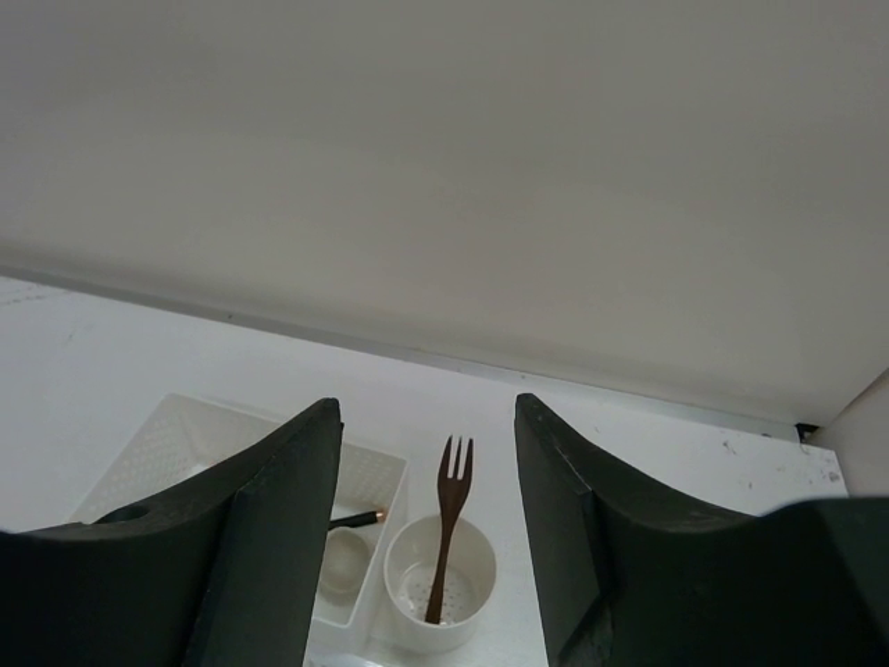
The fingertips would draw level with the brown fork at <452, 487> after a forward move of 8.4 centimeters.
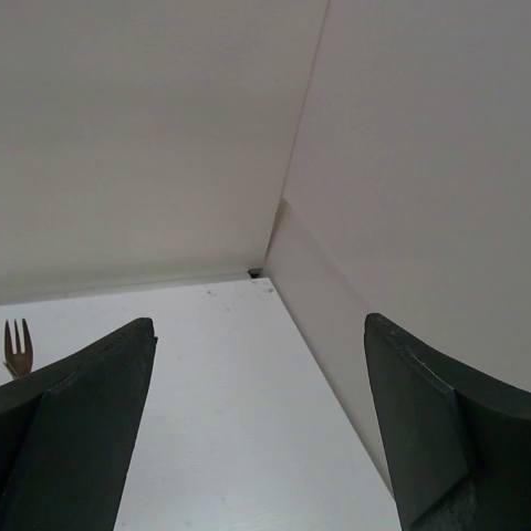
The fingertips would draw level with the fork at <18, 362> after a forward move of 11.6 centimeters.
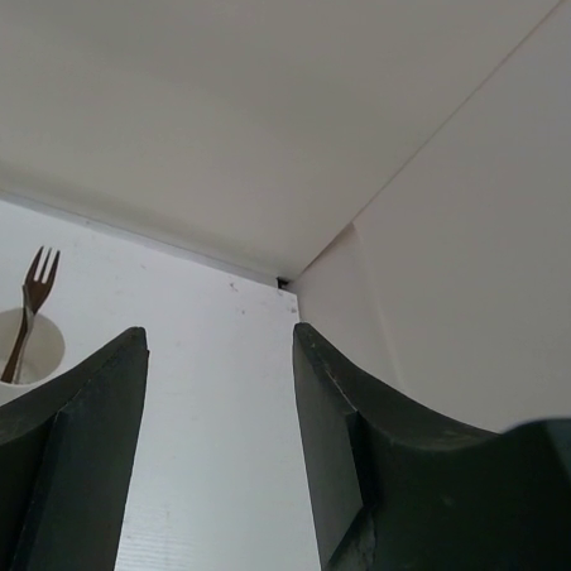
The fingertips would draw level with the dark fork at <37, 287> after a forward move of 19.1 centimeters.
